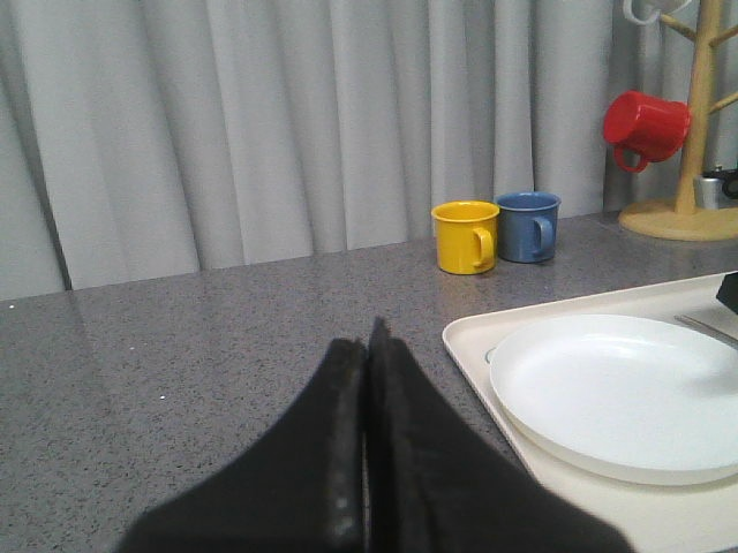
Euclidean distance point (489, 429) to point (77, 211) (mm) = 539
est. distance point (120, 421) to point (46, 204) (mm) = 366
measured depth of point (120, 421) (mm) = 442
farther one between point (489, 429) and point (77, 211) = point (77, 211)
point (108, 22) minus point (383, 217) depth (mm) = -150
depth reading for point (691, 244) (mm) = 686
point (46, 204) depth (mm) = 688
